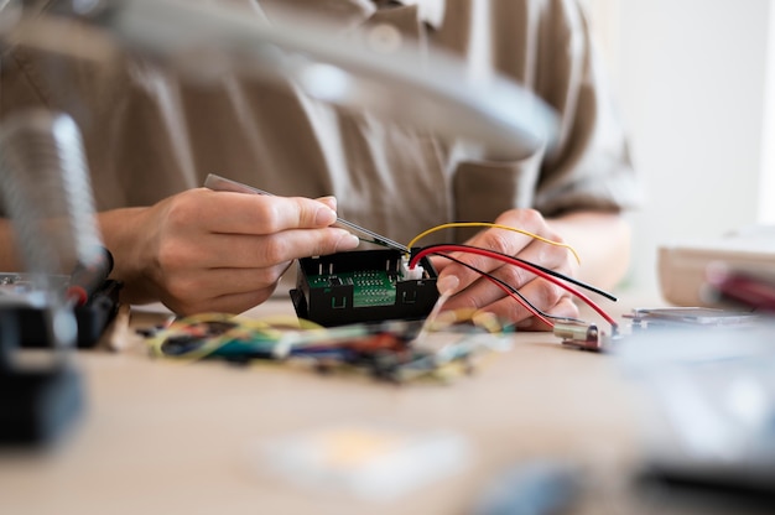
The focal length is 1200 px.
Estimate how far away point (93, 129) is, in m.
0.937
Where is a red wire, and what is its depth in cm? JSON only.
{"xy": [515, 264], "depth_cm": 69.3}
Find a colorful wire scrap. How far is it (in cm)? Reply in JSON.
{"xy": [332, 346], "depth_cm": 57.9}
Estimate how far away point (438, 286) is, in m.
0.683
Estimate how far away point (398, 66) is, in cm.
43.4
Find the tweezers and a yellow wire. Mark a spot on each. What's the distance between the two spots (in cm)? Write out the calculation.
Tweezers: pixel (341, 223), depth ≈ 70.1 cm
Yellow wire: pixel (495, 227), depth ≈ 72.4 cm
Gap in the image plane ≈ 9.2 cm
Depth gap = 72.4 - 70.1 = 2.3 cm
Total distance = √(gap in the image plane² + depth gap²) = √(9.2² + 2.3²) = 9.5 cm
